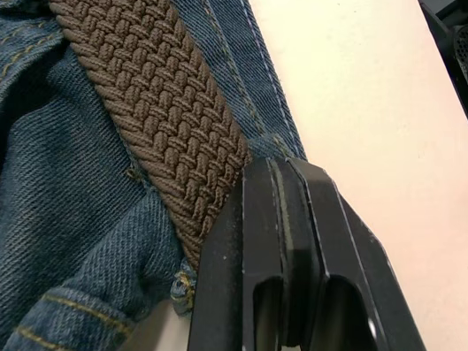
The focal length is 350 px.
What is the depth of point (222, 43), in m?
0.11
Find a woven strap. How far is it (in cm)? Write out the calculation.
Position in the image: (140, 55)
Edge pixels: (118, 131), (213, 78)
Size in pixels = √((213 − 118)² + (131 − 78)²) = 109 px
Actual size ≈ 2.9 cm
Distance from the camera = focal length × actual size ÷ size in pixels = 350 × 2.9 ÷ 109 = 9.3 cm
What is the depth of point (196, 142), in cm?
8.8
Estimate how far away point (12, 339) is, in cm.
6.5
